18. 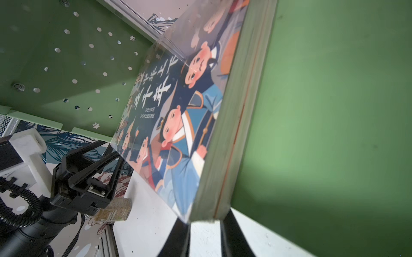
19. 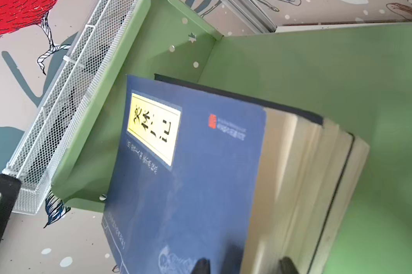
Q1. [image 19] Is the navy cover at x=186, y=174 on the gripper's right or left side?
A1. The answer is left.

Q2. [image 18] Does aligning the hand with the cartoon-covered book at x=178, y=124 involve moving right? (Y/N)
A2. N

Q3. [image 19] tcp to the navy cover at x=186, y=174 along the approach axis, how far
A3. About 4.1 cm, forward only.

